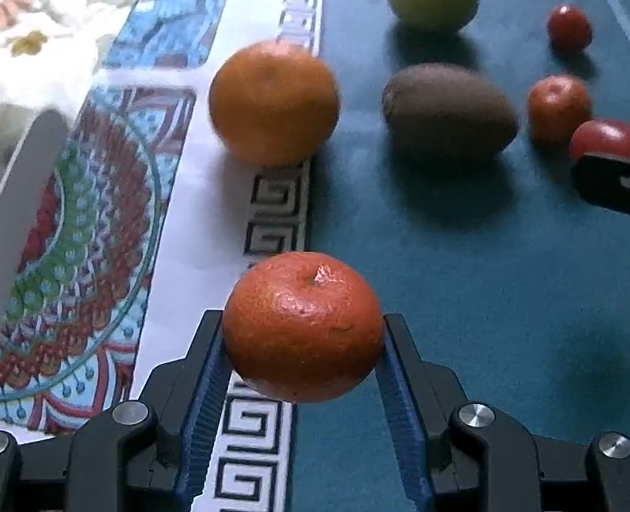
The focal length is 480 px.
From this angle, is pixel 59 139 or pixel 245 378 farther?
pixel 59 139

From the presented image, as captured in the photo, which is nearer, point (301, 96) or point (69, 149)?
point (301, 96)

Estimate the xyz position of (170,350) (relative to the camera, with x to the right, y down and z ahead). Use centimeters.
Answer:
(-5.7, 3.8, 18.0)

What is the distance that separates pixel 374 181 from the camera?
214 mm

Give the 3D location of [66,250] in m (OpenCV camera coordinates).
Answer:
(-0.113, 0.000, 0.196)

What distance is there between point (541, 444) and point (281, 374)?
0.055 metres

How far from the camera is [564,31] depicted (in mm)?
245

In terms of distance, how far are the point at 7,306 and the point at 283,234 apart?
127 millimetres

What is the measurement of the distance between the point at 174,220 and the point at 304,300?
122mm

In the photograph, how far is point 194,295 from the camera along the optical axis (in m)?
0.190

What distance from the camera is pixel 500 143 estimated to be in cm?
20.3

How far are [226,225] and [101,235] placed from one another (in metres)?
0.059

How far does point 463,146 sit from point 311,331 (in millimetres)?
136

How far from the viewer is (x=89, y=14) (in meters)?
0.565

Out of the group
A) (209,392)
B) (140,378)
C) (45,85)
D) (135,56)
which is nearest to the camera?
(209,392)

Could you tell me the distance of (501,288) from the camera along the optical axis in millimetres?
192

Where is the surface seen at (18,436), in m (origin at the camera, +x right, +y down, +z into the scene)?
(-0.120, 0.078, 0.157)

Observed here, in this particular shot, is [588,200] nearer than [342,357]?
No

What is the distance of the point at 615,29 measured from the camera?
0.895 ft

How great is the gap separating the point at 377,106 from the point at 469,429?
0.629 feet

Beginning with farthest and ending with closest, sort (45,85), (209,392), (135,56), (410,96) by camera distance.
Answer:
(45,85), (135,56), (410,96), (209,392)

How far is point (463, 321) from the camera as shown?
18.6cm

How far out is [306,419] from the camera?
17.0 cm
